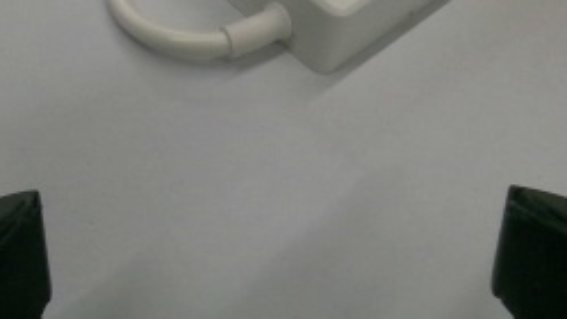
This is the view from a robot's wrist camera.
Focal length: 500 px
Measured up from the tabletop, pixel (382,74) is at 0.0cm.
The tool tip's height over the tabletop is 1.9cm.
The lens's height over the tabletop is 12.2cm.
